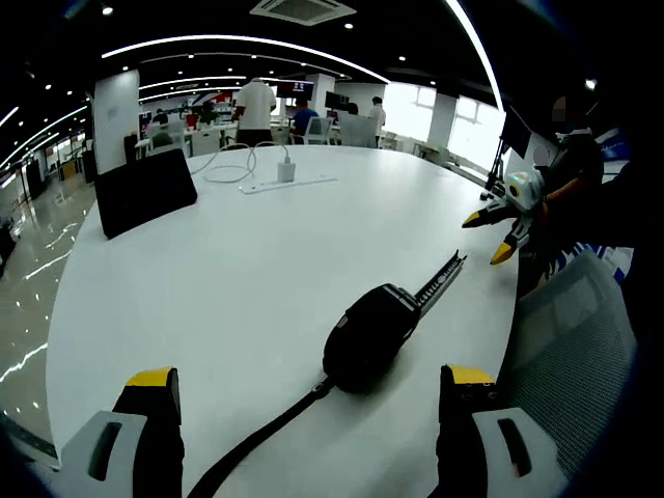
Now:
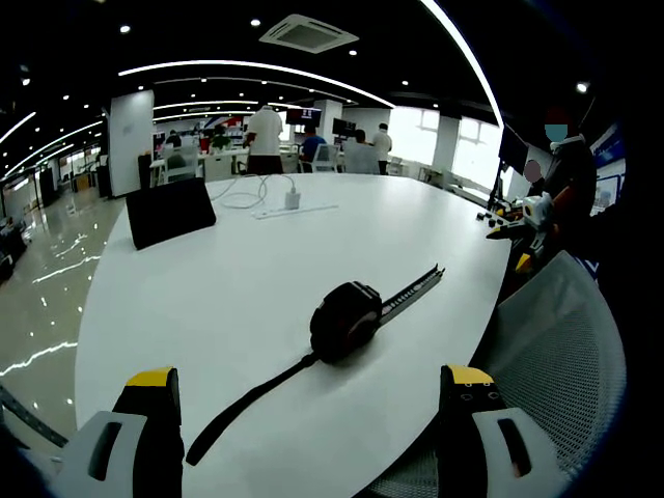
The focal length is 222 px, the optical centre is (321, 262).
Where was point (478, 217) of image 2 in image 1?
[482, 197]
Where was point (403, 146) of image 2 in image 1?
[397, 122]
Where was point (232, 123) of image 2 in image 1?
[221, 99]
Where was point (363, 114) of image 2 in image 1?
[357, 89]
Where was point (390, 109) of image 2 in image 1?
[385, 84]
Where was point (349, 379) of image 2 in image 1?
[374, 408]
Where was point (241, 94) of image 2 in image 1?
[229, 70]
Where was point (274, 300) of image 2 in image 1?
[269, 300]
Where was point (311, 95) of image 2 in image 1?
[303, 70]
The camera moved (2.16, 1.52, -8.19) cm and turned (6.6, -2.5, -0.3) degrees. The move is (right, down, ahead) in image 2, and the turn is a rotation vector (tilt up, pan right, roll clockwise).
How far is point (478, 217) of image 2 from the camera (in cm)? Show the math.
Same point in image 1: (482, 197)
Lens distortion: too large to triangulate
Depth ≈ 103.5 cm
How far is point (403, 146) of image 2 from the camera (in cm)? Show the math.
Same point in image 1: (397, 122)
Lens distortion: too large to triangulate
Depth ≈ 546.3 cm
